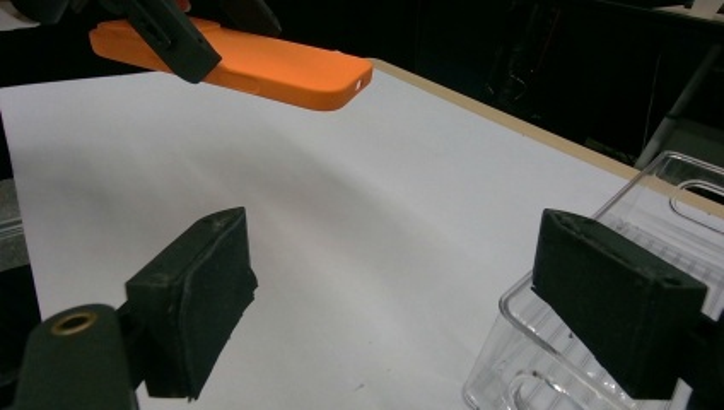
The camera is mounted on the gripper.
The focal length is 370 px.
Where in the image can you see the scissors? No scissors in this image
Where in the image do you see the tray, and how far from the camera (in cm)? (557, 335), 22.9 centimeters
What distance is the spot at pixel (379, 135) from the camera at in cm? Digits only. 43.5
